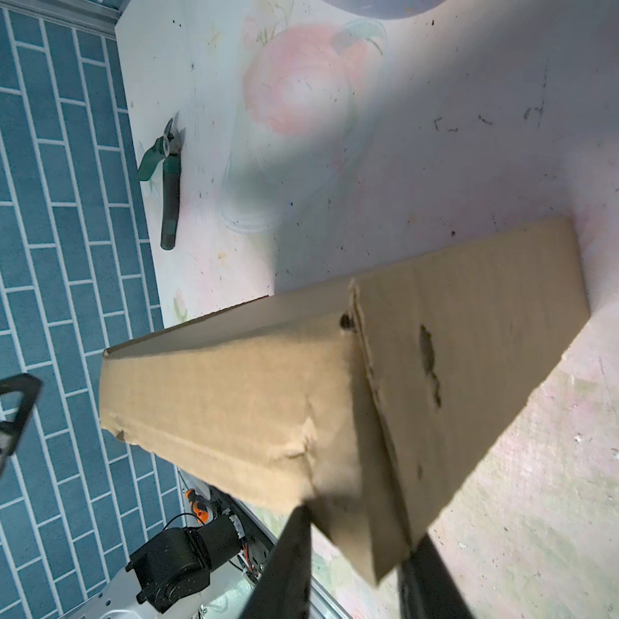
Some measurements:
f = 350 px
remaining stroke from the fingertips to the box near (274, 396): 0.010 metres
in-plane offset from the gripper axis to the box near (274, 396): 0.019 metres left and 0.031 metres up
